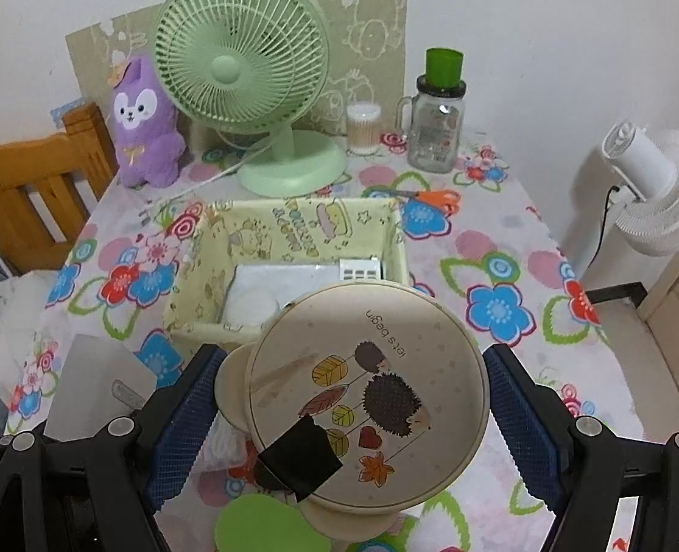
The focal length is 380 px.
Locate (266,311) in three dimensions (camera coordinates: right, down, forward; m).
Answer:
(-0.077, 0.037, 0.389)

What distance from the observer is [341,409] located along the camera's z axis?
0.10 meters

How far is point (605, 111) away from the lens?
0.61 meters

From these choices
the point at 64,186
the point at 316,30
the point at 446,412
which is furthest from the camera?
the point at 64,186

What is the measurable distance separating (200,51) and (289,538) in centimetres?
46.8

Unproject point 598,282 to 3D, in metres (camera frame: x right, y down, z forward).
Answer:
(0.933, 0.039, 1.126)

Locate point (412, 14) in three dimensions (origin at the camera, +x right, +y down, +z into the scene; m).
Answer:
(0.114, -0.414, 0.485)

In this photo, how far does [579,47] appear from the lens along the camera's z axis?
0.51m

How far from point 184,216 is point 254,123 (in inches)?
7.09

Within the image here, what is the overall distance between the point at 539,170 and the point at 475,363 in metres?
0.78

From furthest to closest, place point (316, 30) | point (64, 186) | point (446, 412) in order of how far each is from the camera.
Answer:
point (64, 186) > point (316, 30) > point (446, 412)

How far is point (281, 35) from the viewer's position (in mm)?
321

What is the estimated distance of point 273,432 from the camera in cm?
9.8

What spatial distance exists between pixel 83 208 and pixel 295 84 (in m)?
0.63

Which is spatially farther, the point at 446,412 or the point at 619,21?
the point at 619,21

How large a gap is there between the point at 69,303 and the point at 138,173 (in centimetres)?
24.8

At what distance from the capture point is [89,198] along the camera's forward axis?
68.6 centimetres

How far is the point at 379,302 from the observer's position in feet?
0.39

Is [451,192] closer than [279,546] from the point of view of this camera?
No

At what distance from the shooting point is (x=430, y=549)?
236 mm

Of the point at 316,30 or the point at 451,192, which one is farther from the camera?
the point at 451,192

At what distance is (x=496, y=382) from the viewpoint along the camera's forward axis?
0.339 ft

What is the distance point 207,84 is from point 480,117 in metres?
0.51
